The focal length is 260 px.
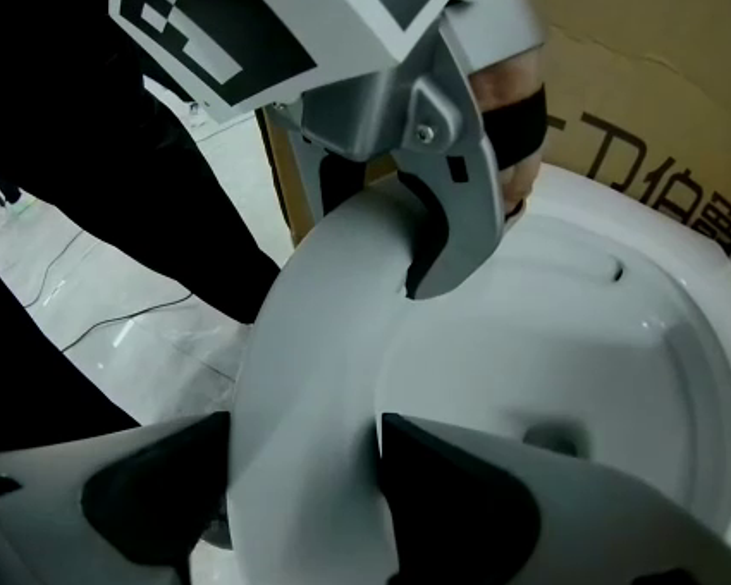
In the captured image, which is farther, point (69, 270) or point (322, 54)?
point (69, 270)

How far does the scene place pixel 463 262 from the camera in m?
0.117

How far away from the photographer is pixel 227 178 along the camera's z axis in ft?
3.184

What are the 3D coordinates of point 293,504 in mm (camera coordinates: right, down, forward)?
(-20, 69, 67)

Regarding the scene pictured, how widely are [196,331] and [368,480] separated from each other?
0.649 meters

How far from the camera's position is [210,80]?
60mm

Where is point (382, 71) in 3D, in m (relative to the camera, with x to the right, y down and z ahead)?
(0.006, -0.048, 0.048)

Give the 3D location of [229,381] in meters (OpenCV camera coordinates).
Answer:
(-0.293, 0.200, 0.503)

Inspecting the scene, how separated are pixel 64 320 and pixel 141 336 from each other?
38.7cm

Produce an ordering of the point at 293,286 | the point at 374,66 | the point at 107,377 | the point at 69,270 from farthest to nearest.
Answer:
1. the point at 69,270
2. the point at 107,377
3. the point at 293,286
4. the point at 374,66

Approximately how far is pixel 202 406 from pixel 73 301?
70.4 cm

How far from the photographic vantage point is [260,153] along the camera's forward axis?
1.081 meters

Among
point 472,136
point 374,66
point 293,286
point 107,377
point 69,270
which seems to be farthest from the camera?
point 69,270

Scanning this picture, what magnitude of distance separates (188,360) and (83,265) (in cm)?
74.0

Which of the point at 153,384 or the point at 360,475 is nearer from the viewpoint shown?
the point at 360,475

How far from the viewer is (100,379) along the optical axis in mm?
438

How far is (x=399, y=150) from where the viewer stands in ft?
0.303

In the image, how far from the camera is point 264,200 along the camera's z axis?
89.2cm

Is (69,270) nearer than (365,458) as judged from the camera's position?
No

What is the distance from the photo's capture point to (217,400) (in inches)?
18.64

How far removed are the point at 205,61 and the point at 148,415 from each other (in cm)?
66.8

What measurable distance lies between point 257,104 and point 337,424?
0.111m

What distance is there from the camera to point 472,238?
104 mm
